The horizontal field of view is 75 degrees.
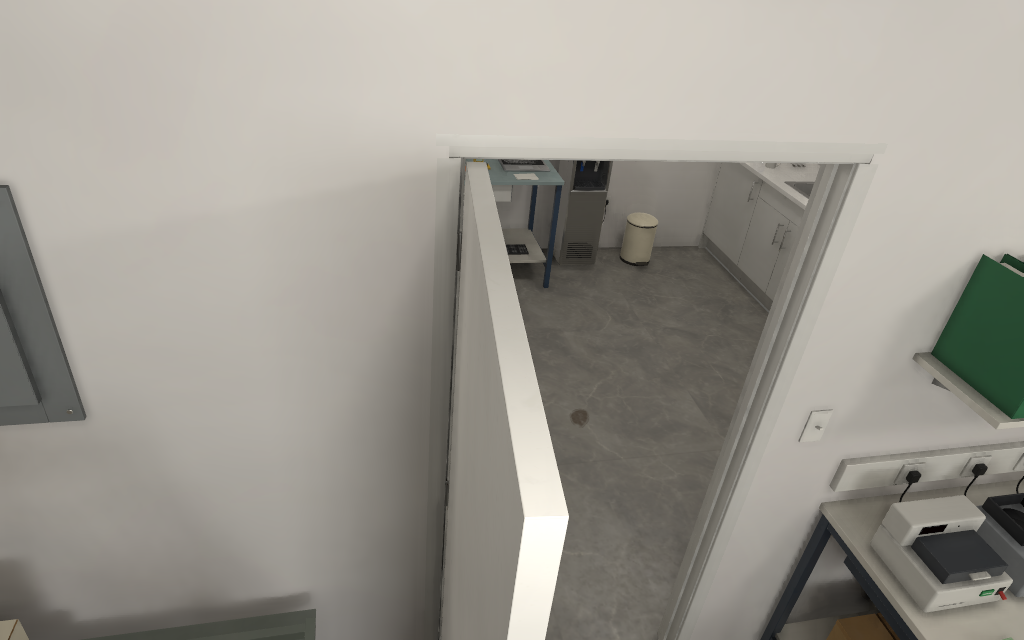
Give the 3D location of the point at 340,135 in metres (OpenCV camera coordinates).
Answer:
(-0.316, -0.340, 1.222)

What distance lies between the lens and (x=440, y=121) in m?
1.247

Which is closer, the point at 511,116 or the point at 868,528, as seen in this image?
the point at 511,116

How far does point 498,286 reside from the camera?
90.1cm

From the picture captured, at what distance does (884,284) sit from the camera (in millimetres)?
1713

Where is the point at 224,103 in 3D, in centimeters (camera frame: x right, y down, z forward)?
(-49.9, -37.6, 115.2)

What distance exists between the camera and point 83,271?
1.260 meters

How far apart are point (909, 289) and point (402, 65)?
141.1cm

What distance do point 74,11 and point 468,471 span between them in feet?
3.182

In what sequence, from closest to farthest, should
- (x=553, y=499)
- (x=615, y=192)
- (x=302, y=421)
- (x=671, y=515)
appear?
(x=553, y=499), (x=302, y=421), (x=671, y=515), (x=615, y=192)

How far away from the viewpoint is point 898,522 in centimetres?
192.7

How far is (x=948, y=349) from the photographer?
5.989ft

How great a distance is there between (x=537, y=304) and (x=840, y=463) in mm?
2850

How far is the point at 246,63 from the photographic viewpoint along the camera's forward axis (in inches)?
44.29

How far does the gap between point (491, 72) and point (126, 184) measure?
688 mm

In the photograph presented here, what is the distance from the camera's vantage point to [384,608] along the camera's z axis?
6.603ft

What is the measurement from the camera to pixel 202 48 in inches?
43.27

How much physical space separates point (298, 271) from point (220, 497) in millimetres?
671

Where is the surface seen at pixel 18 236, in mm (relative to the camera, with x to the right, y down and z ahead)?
(-883, -149, 1187)

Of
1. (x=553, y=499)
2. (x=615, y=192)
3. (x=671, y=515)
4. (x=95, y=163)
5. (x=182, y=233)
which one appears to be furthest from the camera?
(x=615, y=192)

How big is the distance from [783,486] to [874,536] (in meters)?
0.290

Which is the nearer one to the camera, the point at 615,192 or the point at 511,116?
the point at 511,116

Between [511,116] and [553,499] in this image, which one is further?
[511,116]
